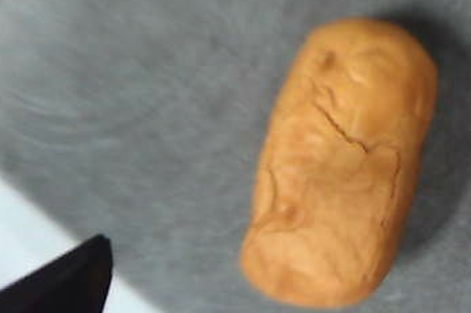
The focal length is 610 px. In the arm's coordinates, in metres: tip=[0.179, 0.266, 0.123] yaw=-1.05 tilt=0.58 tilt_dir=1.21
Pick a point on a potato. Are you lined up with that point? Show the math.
Potato: pixel (340, 162)
Spot straight below the gripper: (386, 225)
Offset right in the image: about -0.012 m
Offset up in the image: about 0.017 m
Image right, in the arm's axes = (cos(yaw), sin(yaw)) = (cos(-1.05), sin(-1.05)) = (0.498, -0.867)
Image up, in the arm's axes = (-sin(yaw), cos(yaw)) = (0.867, 0.498)
Move = offset right * image right + offset up * image up = -0.012 * (0.498, -0.867) + 0.017 * (0.867, 0.498) = (0.009, 0.019) m
New position = tip + move = (0.179, 0.266) + (0.009, 0.019) = (0.188, 0.285) m
Length of the move = sqrt(0.009^2 + 0.019^2) = 0.021 m
Lined up (within 0.02 m)? 0.021 >= 0.02, so no
